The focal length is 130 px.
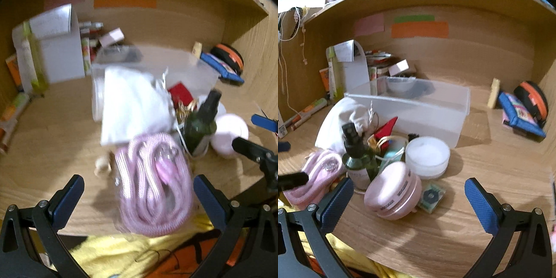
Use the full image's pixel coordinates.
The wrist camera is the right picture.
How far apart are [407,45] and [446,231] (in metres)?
0.520

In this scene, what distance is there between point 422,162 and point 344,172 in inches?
4.50

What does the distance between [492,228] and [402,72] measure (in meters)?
0.442

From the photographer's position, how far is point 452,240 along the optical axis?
0.112m

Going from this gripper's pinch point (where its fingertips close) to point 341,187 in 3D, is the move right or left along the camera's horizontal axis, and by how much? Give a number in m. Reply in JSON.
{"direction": "left", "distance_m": 0.049}

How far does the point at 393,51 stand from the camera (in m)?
0.414

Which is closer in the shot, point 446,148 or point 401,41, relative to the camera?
point 446,148

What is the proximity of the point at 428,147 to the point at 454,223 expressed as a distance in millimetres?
111

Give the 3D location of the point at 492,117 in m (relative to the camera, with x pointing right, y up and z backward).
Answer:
(0.223, 0.063, -0.338)

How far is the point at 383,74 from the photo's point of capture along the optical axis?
39.0 cm

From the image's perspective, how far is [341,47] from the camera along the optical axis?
0.292 metres

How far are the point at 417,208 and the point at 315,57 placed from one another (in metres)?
0.588

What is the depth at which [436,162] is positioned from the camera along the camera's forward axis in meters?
0.169

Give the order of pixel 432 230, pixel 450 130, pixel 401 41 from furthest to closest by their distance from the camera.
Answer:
1. pixel 401 41
2. pixel 450 130
3. pixel 432 230

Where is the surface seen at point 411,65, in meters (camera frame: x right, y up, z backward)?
(-0.016, 0.249, -0.401)

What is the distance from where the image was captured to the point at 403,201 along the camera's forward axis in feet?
0.361

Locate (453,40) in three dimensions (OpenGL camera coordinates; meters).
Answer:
(0.125, 0.323, -0.335)

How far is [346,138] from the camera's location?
0.396 ft

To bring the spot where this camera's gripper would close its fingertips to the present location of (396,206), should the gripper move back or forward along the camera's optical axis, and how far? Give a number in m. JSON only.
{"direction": "back", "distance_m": 0.021}

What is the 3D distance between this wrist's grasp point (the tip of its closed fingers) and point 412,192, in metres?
0.016

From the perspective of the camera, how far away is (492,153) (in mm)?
223

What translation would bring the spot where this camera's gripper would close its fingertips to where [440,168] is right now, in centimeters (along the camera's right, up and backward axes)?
(3.8, 0.0, -4.3)

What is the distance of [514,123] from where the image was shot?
24.5 cm

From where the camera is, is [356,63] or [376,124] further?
[356,63]

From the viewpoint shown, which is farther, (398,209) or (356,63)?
(356,63)

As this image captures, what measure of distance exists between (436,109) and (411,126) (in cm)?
6.4

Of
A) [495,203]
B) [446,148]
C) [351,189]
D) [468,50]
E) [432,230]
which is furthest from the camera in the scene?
[468,50]
